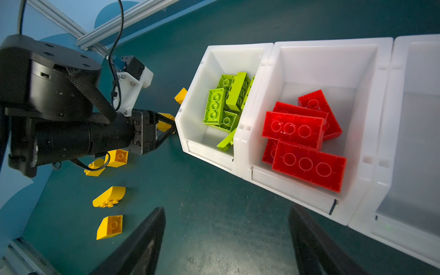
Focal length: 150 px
Query: The containers seen at (267,61) sideways from the fingers: how far? I need it in cm. Digits only. Positive means right.
Result: 7
Query: you need to point at the containers seen at (267,61) - up or down in your camera picture?
Result: up
Query: How deep is the containers seen at (267,61) relative to the fingertips, in the gripper's pointing direction? I need it in cm. Digits only.
Result: 16
